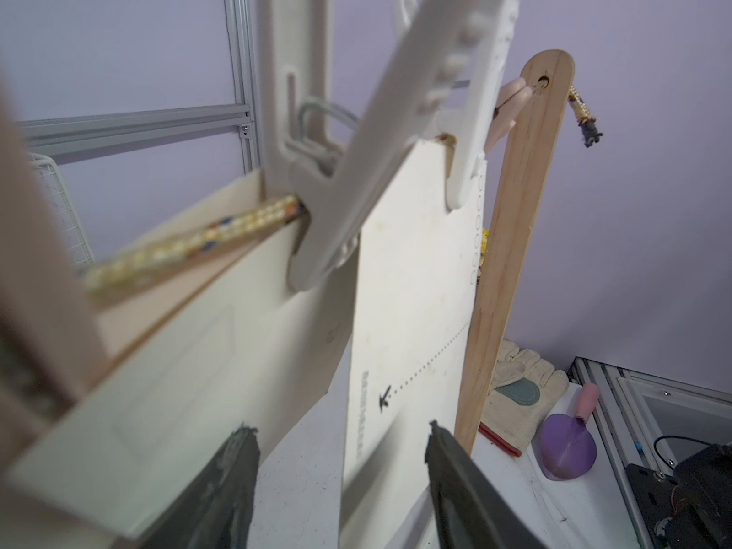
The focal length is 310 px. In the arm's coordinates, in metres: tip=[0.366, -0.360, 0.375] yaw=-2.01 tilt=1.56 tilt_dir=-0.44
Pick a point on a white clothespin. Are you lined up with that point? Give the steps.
White clothespin: pixel (294, 73)
Where the gripper would land if lowered vertically: (347, 444)
Error right in the image ≈ -0.013 m
Error up in the image ≈ 0.015 m
Image right, in the arm's axes = (cos(yaw), sin(yaw)) = (cos(-2.01), sin(-2.01)) = (-0.425, -0.905)
Image up, in the arm's axes = (-sin(yaw), cos(yaw)) = (0.905, -0.425)
Move = error right × image right + error up × image up = -0.013 × (-0.425, -0.905) + 0.015 × (0.905, -0.425) = (0.019, 0.005) m
Goal = tip + move = (0.366, -0.360) + (0.019, 0.005) = (0.385, -0.355) m
Distance to move = √(0.019² + 0.005²) = 0.01965 m
Lined up (within 0.02 m)? 0.01965 < 0.02, so yes
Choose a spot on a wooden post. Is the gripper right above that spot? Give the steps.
Wooden post: pixel (547, 73)
Where the gripper would land if lowered vertically: (347, 444)
Error right in the image ≈ 0.115 m
Error up in the image ≈ 0.146 m
Image right, in the arm's axes = (cos(yaw), sin(yaw)) = (cos(-2.01), sin(-2.01)) = (-0.425, -0.905)
Image up, in the arm's axes = (-sin(yaw), cos(yaw)) = (0.905, -0.425)
Move = error right × image right + error up × image up = 0.115 × (-0.425, -0.905) + 0.146 × (0.905, -0.425) = (0.083, -0.166) m
Goal = tip + move = (0.366, -0.360) + (0.083, -0.166) = (0.449, -0.526) m
Distance to move = √(0.083² + (-0.166)²) = 0.186 m
Lined up (within 0.02 m)? 0.186 ≥ 0.02, so no
